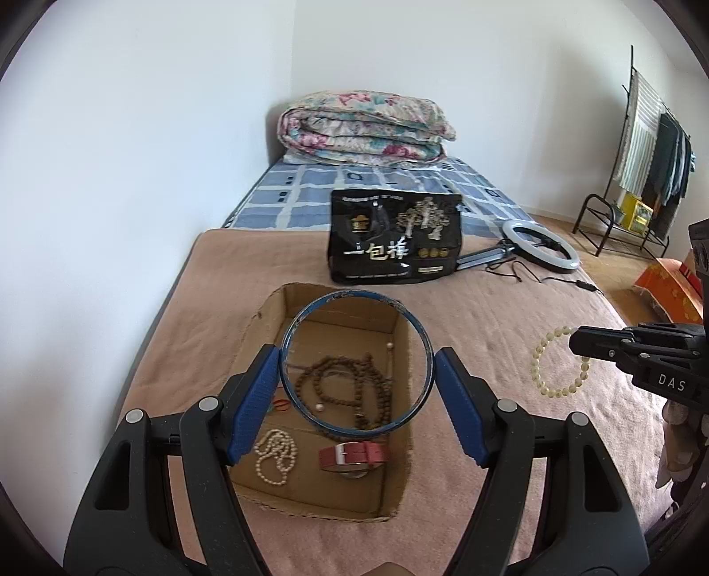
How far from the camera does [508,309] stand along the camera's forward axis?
43.5 cm

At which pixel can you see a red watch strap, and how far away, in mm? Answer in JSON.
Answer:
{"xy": [352, 457], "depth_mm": 189}

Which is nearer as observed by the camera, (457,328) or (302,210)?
(457,328)

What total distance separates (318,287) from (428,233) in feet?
0.729

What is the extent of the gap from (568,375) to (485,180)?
109.9cm

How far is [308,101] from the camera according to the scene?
885mm

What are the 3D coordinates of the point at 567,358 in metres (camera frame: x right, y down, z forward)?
(0.358, 0.133, 0.344)

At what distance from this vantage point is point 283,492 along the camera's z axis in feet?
0.648

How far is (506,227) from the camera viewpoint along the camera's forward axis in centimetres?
66.3

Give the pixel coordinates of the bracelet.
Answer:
[535,363]

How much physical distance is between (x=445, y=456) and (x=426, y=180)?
0.983m

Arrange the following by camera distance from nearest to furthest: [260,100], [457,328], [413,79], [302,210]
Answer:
[457,328]
[302,210]
[260,100]
[413,79]

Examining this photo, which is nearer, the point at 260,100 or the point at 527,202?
the point at 260,100

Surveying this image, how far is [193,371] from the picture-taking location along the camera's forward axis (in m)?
0.292

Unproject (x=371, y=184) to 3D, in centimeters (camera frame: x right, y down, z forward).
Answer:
(5.4, -31.9, 88.3)

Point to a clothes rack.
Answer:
(652, 155)

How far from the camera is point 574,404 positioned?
10.82 inches

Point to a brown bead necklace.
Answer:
(350, 377)

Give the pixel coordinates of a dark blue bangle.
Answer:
(420, 337)

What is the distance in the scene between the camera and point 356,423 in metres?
0.263

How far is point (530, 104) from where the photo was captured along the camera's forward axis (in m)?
1.255

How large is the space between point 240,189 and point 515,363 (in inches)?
32.29

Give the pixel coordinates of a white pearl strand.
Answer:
(273, 459)
